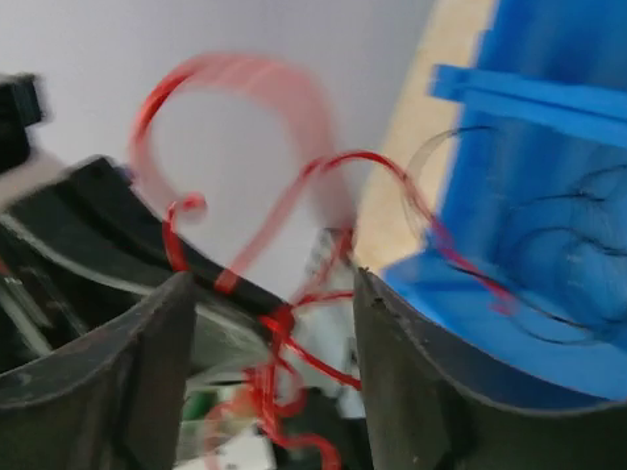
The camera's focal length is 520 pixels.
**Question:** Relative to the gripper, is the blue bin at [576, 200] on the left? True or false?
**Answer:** false

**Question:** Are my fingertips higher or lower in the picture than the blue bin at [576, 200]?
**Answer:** lower

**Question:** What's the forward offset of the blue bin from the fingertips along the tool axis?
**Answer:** approximately 15.5 cm

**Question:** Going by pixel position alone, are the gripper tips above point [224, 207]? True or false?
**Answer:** false

